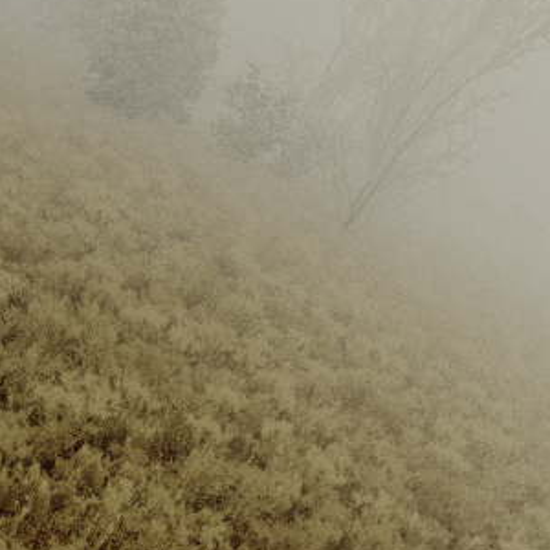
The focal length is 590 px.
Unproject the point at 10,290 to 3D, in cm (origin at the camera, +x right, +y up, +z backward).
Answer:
(-331, -21, -724)

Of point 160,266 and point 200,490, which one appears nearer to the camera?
point 200,490

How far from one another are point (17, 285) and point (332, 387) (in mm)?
4657

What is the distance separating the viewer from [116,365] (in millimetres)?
6745

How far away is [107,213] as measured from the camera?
10991 mm

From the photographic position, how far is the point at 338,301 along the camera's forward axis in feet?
41.2

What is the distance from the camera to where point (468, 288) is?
20.0m

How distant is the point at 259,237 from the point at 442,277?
9.04m

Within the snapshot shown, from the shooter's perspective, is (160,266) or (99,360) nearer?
(99,360)

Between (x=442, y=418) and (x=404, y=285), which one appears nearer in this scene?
(x=442, y=418)

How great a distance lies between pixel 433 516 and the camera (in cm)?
701

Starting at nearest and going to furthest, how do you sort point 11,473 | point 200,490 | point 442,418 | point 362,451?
point 11,473 < point 200,490 < point 362,451 < point 442,418

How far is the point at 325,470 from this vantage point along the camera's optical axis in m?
6.26

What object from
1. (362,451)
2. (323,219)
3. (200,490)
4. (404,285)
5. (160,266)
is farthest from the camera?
(323,219)

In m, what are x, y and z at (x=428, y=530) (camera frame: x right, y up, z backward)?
(1.70, -2.86, -6.41)

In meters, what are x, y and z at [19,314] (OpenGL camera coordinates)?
(-2.97, -0.47, -6.71)

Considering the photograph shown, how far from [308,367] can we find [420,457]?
2.14 metres

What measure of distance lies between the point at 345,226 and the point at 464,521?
565 inches

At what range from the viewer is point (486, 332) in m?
15.7

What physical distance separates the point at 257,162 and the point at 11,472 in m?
25.0

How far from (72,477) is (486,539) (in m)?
4.99

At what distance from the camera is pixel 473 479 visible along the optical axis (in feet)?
25.9
